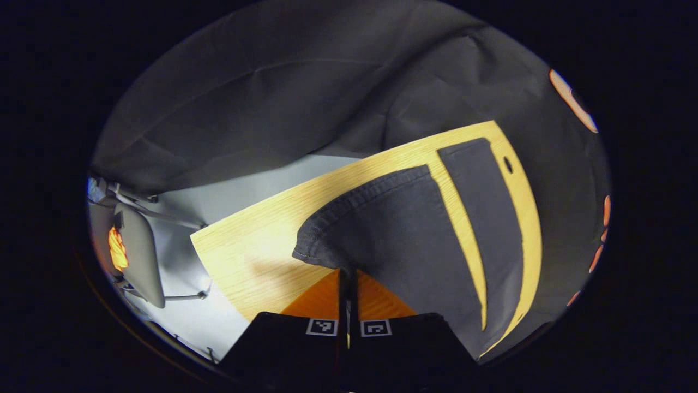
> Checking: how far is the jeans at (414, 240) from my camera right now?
19.0cm
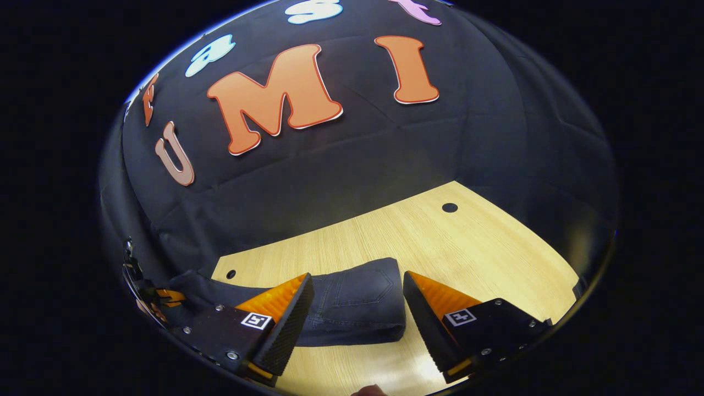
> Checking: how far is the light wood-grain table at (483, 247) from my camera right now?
35.4cm
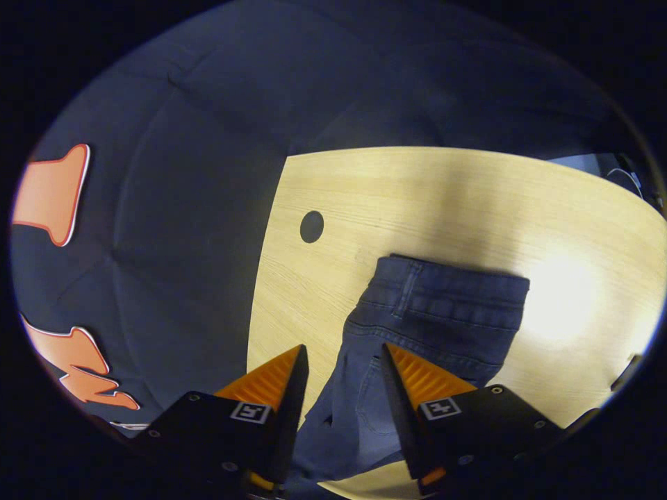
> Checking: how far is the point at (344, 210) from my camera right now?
32.9cm
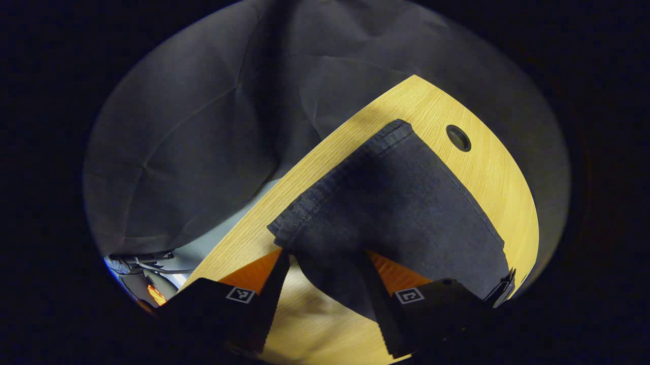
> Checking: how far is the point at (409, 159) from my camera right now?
15.2cm
